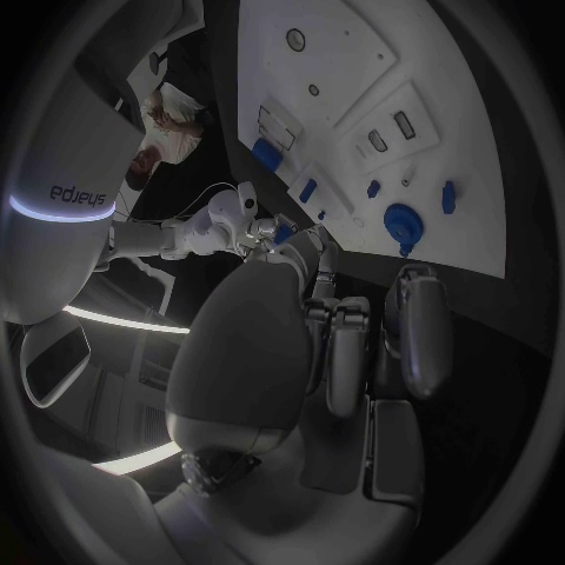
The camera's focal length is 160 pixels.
Comparing the spot at x=168, y=143 and the spot at x=190, y=290, the smaller distance from the camera belongs to the spot at x=168, y=143.
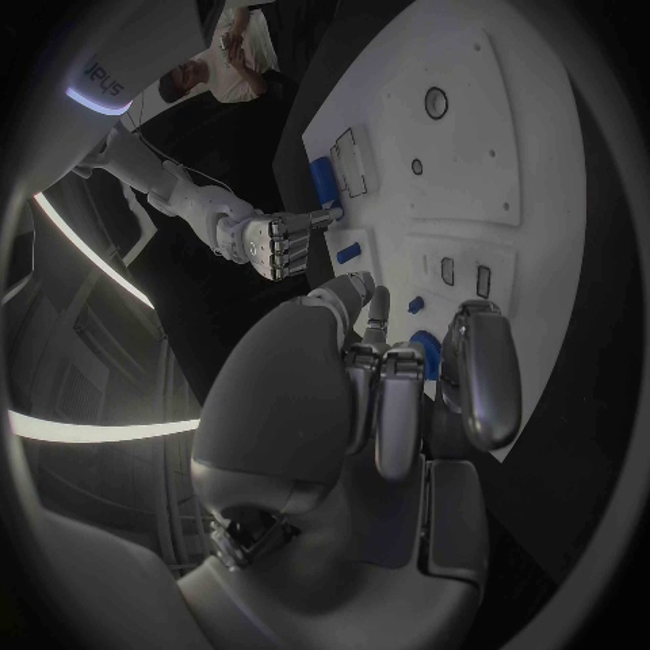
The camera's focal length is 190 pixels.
Comparing the spot at x=435, y=356 and the spot at x=459, y=206, the smaller distance from the camera belongs to the spot at x=459, y=206.
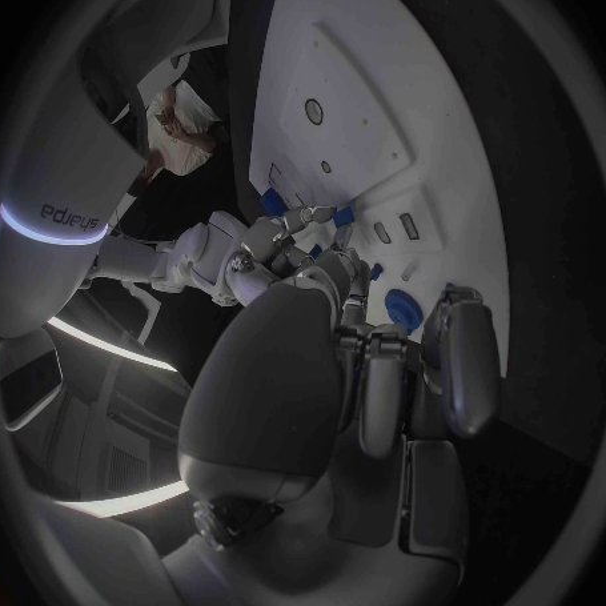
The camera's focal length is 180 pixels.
Comparing the spot at x=188, y=200 and the spot at x=168, y=374, the smaller distance from the camera belongs to the spot at x=188, y=200.
